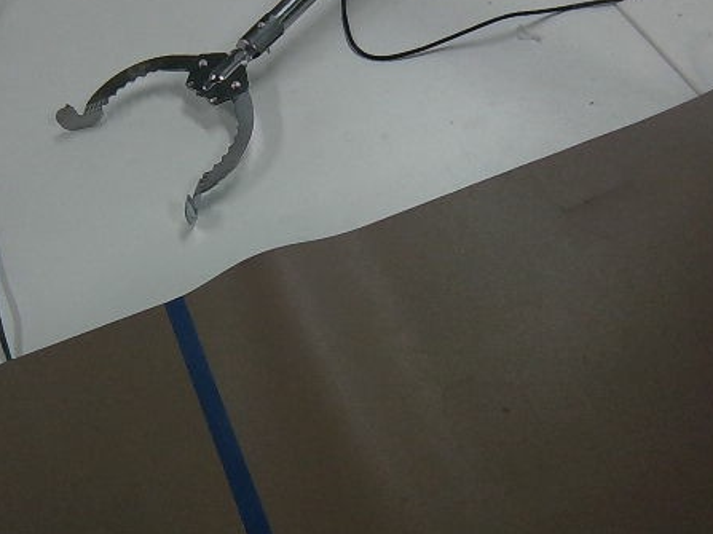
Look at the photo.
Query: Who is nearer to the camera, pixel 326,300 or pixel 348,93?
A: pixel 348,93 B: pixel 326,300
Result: B: pixel 326,300
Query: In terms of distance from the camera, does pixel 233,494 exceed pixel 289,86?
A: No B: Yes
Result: A: No
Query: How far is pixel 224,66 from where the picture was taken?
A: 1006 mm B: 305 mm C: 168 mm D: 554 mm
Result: D: 554 mm
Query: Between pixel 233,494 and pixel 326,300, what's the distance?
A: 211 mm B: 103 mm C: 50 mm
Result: B: 103 mm
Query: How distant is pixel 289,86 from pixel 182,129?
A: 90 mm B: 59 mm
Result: A: 90 mm
